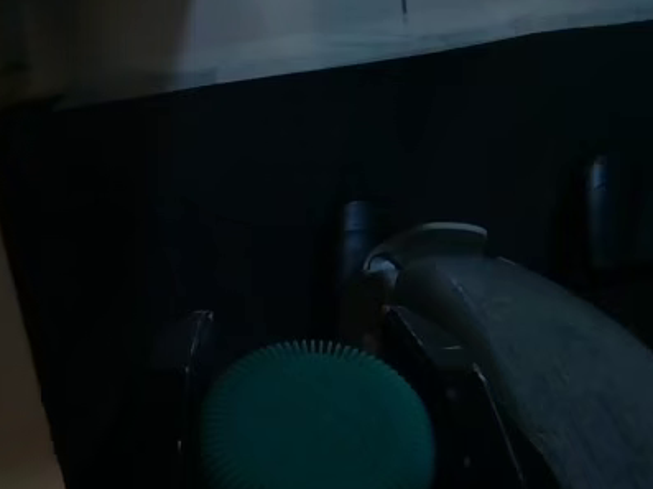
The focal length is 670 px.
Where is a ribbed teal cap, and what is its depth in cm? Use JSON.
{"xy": [318, 458], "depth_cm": 7.3}
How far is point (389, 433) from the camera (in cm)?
7.5
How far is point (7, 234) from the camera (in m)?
0.643
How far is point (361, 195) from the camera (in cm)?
62.9
